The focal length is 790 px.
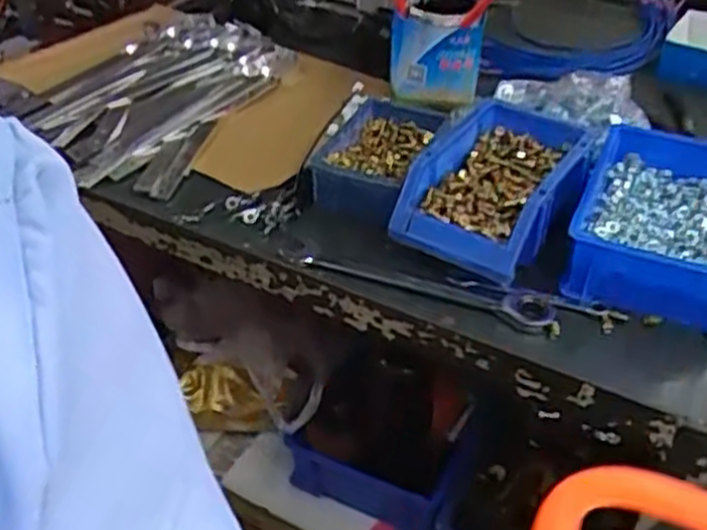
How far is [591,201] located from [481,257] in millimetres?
113

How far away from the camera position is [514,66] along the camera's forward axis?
99.2 cm

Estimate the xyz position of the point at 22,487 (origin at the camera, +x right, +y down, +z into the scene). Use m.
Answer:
(-0.078, 0.052, 0.184)

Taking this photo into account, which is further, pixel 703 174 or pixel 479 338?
pixel 703 174

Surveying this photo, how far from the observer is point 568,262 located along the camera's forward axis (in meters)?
0.620

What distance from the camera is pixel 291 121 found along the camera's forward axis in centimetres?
112.1

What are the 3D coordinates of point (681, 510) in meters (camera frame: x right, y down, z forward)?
(0.075, 0.056, 0.181)

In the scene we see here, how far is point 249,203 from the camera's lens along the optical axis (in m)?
0.729

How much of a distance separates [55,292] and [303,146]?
0.966 metres

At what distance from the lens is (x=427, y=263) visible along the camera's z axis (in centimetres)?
66.1

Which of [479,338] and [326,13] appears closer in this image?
[479,338]

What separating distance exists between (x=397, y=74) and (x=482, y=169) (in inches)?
9.78

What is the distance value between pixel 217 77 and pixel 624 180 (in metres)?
0.491

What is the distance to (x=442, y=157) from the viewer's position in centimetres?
66.4

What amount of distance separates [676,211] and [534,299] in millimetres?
176

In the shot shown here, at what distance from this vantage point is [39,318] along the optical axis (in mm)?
185

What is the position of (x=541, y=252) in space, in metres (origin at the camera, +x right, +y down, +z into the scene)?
(0.149, -0.010, 0.623)

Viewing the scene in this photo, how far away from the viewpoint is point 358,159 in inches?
29.75

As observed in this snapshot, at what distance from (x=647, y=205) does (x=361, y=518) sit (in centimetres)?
50.4

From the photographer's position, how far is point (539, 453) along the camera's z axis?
1.000 m

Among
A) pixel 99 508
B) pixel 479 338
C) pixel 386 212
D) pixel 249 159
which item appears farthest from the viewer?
pixel 249 159

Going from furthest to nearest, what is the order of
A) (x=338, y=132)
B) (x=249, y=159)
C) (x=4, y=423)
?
(x=249, y=159)
(x=338, y=132)
(x=4, y=423)

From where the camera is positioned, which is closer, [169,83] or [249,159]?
[169,83]
